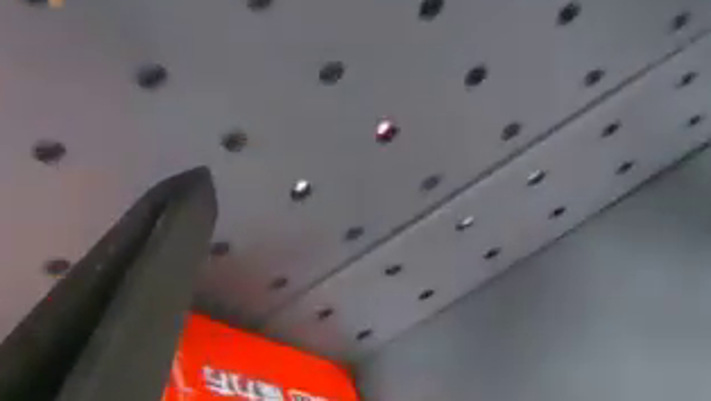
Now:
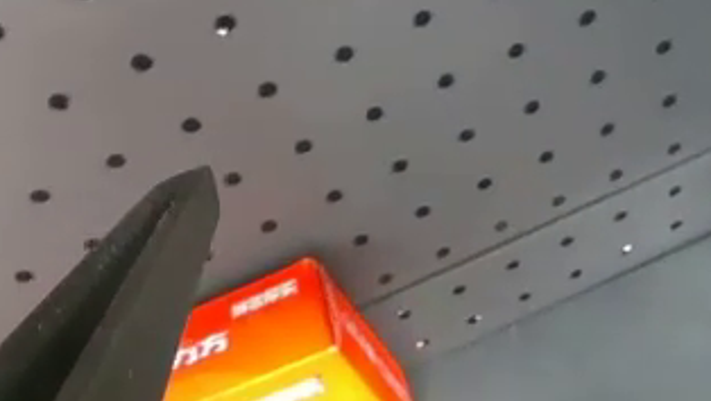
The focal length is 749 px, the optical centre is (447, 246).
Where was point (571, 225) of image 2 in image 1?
[537, 157]
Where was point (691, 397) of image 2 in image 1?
out of view
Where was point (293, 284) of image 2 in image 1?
hidden
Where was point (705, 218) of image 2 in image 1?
out of view
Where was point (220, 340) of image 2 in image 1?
out of view
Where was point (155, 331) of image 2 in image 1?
on the gripper
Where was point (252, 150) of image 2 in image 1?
out of view
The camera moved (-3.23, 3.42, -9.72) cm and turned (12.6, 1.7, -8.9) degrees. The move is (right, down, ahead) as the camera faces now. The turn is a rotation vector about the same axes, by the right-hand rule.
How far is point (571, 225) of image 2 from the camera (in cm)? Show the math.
Same point in image 1: (537, 157)
Lens distortion: small
Without the rotation = (537, 157) rotated by (-12.6, -1.7, 8.9) degrees = (514, 335)
Parallax in y = 335 - 225 = 110 px
Pixels from centre = 335 - 246 = 89 px
Depth = (focal length * move down - pixels from centre * move ahead) / parallax = (749 * 3.42 - 89 * (-9.72)) / 110 = (2561.58 - (-865.08)) / 110 = 3426.66 / 110 = 31.2 cm
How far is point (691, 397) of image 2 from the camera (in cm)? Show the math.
Same point in image 1: out of view, so can't triangulate
Depth ≈ 30.0 cm
